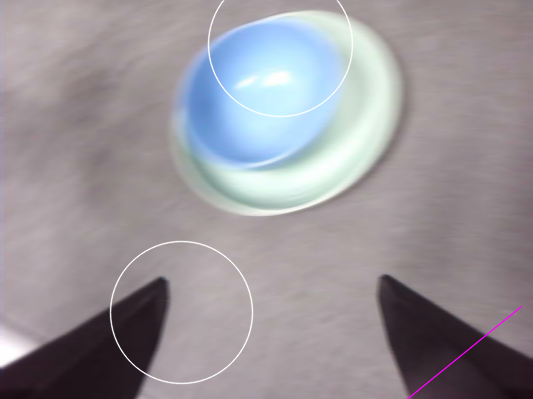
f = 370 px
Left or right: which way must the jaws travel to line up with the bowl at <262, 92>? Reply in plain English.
To bring the tool in line with the bowl at <262, 92>, nudge it left.

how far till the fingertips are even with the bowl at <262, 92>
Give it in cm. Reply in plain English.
Counting only the direction the gripper points, the bowl at <262, 92> is ahead of the jaw tips by 29 cm.

